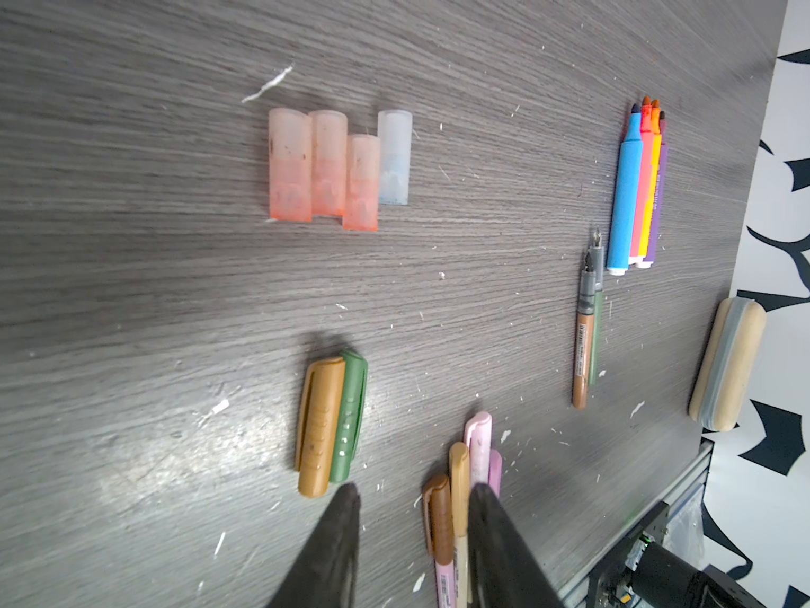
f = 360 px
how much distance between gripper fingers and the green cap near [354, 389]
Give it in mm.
Approximately 73 millimetres

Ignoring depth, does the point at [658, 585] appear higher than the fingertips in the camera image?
No

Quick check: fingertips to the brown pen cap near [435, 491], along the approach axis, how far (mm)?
Approximately 80 millimetres

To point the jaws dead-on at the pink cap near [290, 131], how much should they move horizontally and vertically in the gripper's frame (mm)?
41 millimetres left; 82 millimetres up

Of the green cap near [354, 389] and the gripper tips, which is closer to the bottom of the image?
The gripper tips

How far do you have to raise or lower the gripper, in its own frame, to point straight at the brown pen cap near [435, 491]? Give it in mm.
99 millimetres down

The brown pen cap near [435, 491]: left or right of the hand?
Right

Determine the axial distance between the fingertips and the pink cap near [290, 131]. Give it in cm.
Approximately 7.7 centimetres

